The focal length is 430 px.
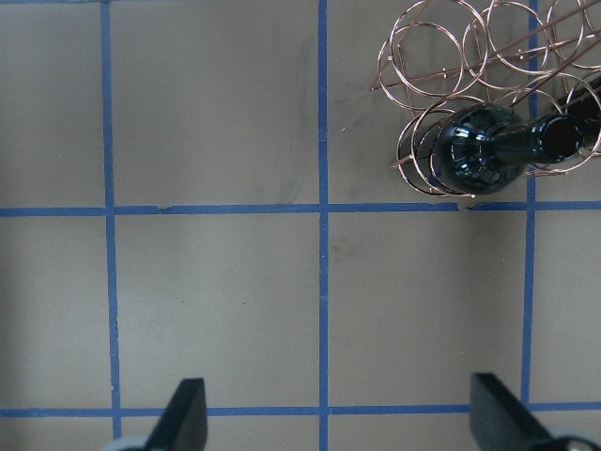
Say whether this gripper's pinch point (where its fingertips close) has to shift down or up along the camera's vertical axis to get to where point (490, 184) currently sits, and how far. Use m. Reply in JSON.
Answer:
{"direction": "up", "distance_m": 0.089}

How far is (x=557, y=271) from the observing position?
50.1 centimetres

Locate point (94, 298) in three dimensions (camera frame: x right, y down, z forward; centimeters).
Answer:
(-24.5, 8.8, 50.2)

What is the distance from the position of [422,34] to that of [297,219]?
0.25 m

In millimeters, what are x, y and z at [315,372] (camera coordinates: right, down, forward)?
(11, 176, 508)

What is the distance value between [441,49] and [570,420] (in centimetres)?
46.0

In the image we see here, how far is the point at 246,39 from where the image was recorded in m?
0.48

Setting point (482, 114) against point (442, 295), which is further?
point (442, 295)

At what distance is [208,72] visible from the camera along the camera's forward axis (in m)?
0.48

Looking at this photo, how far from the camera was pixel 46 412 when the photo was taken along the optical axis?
0.51 m

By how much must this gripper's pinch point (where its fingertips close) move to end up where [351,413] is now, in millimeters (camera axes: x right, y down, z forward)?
(43, 166, 352)

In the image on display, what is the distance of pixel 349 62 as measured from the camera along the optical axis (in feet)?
1.59

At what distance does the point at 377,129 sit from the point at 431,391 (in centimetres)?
31.2

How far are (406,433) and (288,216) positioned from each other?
292 mm

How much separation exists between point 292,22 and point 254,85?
0.08 m

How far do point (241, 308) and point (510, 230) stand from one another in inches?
12.67

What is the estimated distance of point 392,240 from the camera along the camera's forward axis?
1.633ft

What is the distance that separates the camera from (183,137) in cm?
48.9

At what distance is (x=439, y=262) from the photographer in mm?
500

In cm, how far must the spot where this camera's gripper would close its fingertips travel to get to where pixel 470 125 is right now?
24.3

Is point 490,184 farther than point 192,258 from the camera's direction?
No

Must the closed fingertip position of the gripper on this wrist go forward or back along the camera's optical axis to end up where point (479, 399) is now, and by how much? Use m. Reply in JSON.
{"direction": "back", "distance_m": 0.022}

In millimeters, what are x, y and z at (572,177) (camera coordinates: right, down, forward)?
(304, -52, 494)

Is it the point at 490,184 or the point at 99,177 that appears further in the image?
the point at 99,177

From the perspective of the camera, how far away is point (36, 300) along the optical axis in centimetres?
50.1
